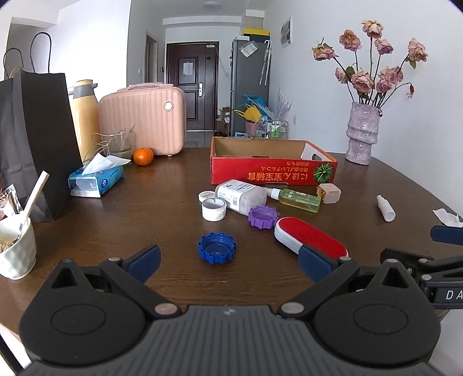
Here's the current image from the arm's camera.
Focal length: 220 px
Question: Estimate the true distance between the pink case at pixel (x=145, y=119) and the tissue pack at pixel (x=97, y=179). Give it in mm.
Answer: around 297 millimetres

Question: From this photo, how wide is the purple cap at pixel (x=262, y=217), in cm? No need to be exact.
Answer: around 5 centimetres

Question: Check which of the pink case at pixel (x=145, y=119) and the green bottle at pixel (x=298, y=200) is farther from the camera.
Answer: the pink case

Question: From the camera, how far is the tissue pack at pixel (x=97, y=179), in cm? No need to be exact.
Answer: around 43 centimetres

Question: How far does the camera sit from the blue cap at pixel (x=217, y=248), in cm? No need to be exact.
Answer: around 32 centimetres

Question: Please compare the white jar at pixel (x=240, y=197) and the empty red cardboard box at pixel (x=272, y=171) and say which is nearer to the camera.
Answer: the white jar

